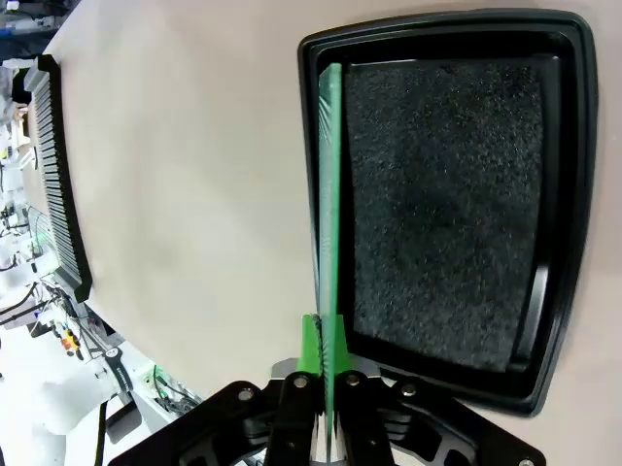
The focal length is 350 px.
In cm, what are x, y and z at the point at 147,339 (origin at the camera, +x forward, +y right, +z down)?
(49.5, -25.9, 15.7)

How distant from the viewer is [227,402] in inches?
3.70

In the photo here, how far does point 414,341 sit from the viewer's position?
0.193m

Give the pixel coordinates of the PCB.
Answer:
(328, 195)

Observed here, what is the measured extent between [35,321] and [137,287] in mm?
2555

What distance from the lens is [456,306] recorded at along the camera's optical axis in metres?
0.172

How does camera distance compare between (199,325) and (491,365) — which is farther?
(199,325)

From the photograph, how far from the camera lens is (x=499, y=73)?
126 millimetres

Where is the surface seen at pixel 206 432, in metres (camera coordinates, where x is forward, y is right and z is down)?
(0.083, -0.029, 0.053)

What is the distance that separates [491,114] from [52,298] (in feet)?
8.411

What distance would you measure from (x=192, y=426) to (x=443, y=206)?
142 millimetres

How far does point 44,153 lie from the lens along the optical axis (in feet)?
1.843

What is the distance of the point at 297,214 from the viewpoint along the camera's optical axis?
0.761 feet

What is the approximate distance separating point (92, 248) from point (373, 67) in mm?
576

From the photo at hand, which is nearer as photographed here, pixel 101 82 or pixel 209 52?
pixel 209 52

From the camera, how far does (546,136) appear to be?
122mm

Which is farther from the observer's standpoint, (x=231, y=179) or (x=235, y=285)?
(x=235, y=285)

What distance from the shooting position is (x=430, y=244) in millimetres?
172
